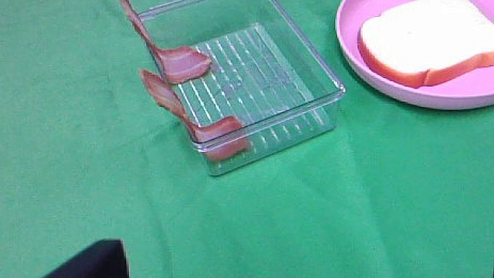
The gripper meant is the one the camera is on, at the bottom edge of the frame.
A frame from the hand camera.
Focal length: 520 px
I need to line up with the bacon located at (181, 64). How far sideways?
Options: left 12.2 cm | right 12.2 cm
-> left 12.2 cm
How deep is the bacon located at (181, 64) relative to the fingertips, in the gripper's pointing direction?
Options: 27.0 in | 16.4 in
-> 16.4 in
